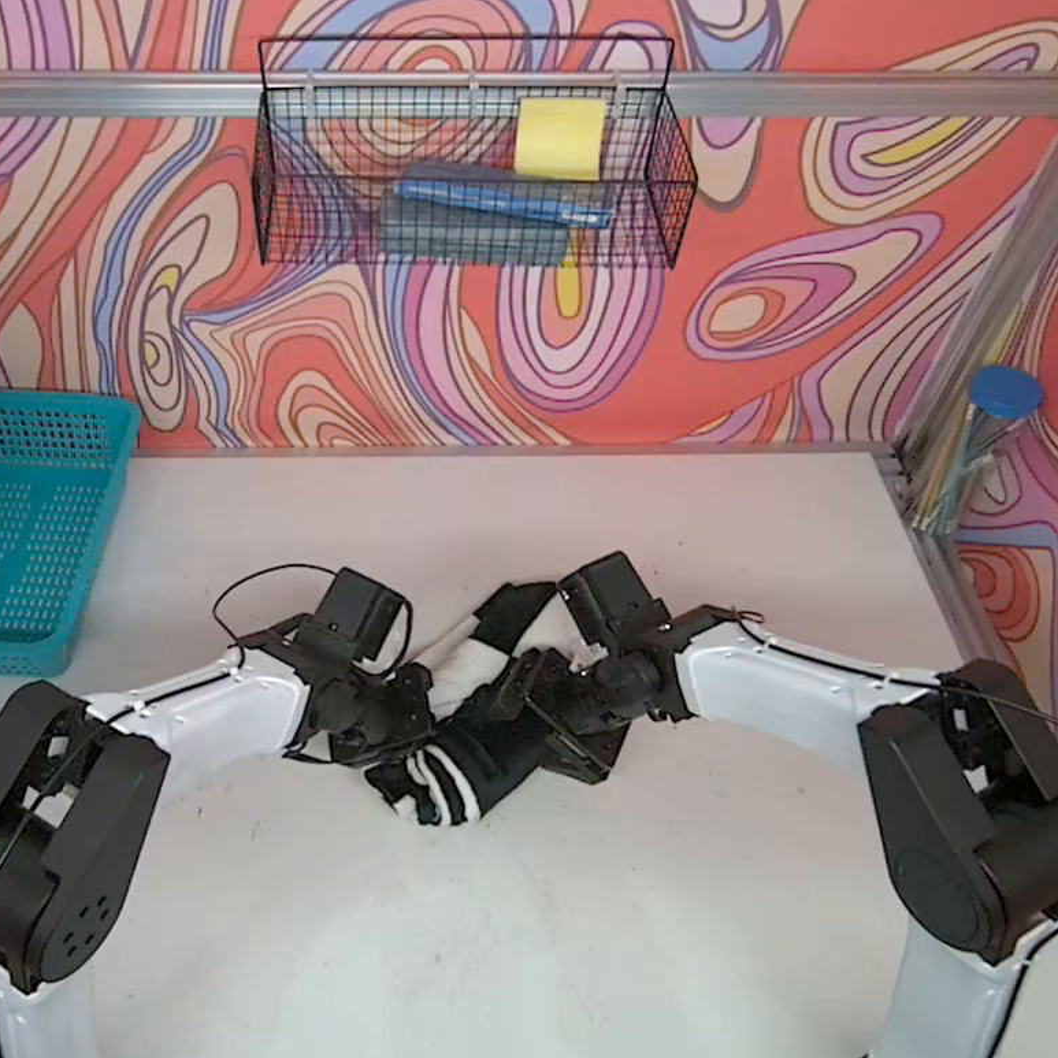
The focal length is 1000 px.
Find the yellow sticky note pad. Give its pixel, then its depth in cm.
(555, 138), 90.9 cm
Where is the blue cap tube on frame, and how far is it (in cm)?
(1001, 400), 103.7 cm
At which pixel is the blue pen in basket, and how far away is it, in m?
(470, 196), 0.894 m
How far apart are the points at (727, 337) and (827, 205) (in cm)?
17.3
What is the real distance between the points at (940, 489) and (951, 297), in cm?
21.1
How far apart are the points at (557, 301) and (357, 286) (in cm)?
22.3
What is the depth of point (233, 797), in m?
0.943
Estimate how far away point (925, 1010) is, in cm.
59.2
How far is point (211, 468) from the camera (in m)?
1.258
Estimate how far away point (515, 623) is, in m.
0.960
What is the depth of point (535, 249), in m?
0.847
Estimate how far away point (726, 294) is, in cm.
110.3
